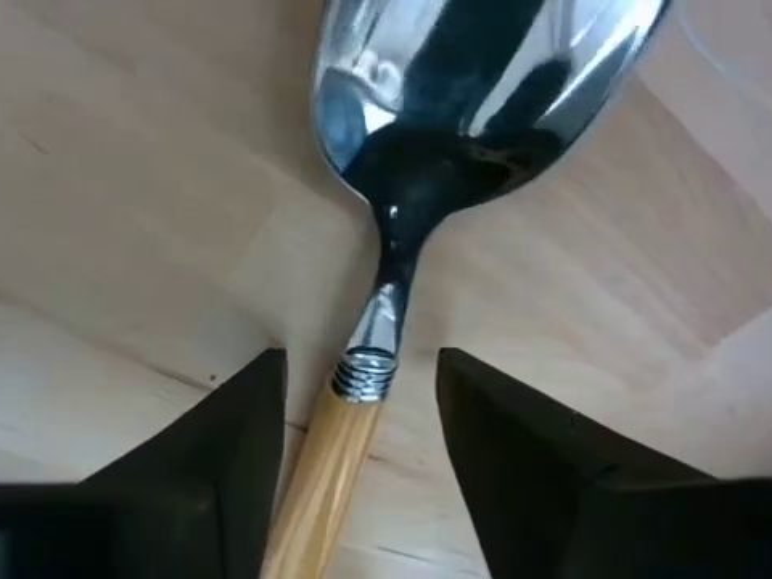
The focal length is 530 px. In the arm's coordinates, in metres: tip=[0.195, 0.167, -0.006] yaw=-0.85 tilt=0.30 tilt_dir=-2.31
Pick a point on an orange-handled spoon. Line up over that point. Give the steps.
Orange-handled spoon: at (378, 322)
Where the gripper would land: (374, 373)
Gap right in the image ≈ -0.001 m
Gap up in the image ≈ 0.018 m
Image right, in the arm's axes = (cos(yaw), sin(yaw)) = (cos(-0.85), sin(-0.85)) = (0.660, -0.751)
Image up, in the arm's axes = (-sin(yaw), cos(yaw)) = (0.751, 0.660)
Move = gap right × image right + gap up × image up = -0.001 × (0.660, -0.751) + 0.018 × (0.751, 0.660) = (0.013, 0.013) m
New position = tip + move = (0.195, 0.167) + (0.013, 0.013) = (0.208, 0.180) m
Distance to move = √(0.013² + 0.013²) = 0.018 m
Already lined up (within 0.02 m)? 0.018 < 0.02, so yes
